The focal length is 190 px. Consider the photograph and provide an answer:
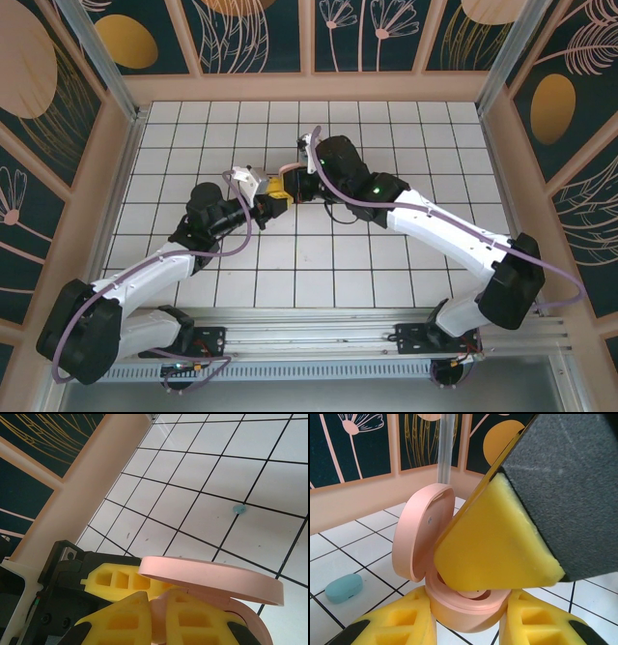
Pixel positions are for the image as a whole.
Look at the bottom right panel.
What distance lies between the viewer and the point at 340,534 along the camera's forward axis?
498 millimetres

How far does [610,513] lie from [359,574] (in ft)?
1.313

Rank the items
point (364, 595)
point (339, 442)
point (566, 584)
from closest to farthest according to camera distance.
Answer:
point (364, 595) → point (566, 584) → point (339, 442)

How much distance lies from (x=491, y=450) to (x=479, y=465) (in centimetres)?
7.9

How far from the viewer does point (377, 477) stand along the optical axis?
23.61 inches

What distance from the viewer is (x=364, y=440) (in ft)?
1.725

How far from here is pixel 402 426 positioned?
24.14 inches

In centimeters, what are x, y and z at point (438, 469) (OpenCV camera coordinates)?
(-10.9, -27.0, 84.8)

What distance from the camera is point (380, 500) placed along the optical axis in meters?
0.640

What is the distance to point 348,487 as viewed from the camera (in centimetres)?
53.4

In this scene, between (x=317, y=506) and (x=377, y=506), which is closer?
(x=317, y=506)

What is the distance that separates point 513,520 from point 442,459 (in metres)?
0.841

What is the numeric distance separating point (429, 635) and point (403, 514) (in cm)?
4.4

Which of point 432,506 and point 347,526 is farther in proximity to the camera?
point 347,526

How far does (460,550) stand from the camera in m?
0.061

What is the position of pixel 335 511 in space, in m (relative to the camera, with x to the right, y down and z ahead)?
(-0.355, -0.053, 0.524)

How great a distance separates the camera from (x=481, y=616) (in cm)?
7.1
